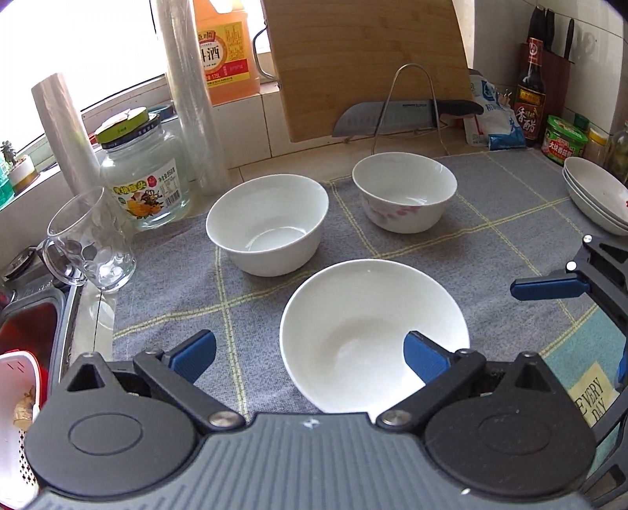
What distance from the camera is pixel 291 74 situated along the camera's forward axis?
1.024 feet

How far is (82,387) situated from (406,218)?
0.264 meters

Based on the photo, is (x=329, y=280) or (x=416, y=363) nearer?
(x=416, y=363)

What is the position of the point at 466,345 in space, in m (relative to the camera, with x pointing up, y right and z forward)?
(-0.047, 0.089, 0.147)

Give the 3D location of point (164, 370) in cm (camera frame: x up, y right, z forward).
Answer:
(-3.4, -4.7, 8.1)

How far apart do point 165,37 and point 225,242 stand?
25.4cm

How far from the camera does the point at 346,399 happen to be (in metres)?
0.176

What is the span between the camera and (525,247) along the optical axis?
0.878 feet

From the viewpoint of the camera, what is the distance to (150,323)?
0.774 ft

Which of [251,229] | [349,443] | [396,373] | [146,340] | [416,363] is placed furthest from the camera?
[251,229]

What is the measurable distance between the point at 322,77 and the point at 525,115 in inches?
17.31

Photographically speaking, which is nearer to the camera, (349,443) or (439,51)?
(349,443)

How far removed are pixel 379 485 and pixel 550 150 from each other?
666 mm

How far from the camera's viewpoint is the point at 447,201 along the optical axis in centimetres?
24.7

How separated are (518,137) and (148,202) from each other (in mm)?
630

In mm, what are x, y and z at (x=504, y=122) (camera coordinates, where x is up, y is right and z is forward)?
(268, 366, 417)

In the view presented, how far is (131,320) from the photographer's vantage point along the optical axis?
24.1 cm

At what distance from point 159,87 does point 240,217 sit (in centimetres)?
34.3

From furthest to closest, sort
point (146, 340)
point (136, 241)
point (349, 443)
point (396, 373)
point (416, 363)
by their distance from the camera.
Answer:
point (136, 241) > point (146, 340) > point (396, 373) > point (416, 363) > point (349, 443)

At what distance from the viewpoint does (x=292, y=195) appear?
28.7cm

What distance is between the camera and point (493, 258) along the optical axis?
0.260 m

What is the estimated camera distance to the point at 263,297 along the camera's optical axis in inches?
9.90
